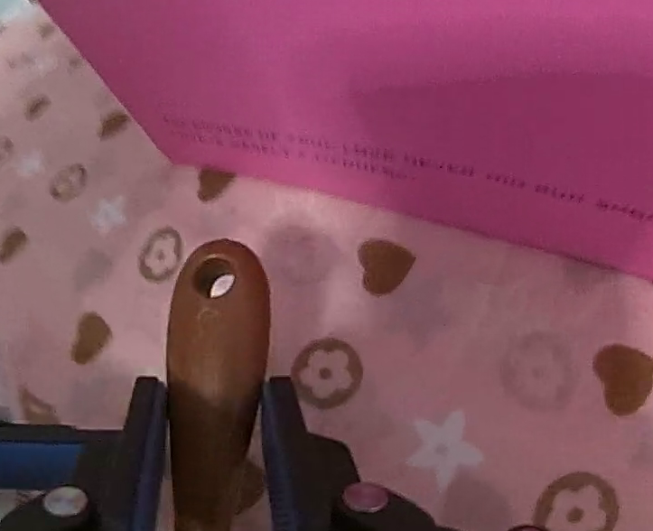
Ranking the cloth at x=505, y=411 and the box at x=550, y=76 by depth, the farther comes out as the cloth.
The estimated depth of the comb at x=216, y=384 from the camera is 114 mm.
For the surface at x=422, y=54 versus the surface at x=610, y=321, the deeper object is the surface at x=610, y=321.
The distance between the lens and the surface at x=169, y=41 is 145 mm.
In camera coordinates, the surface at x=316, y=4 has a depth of 110 mm.
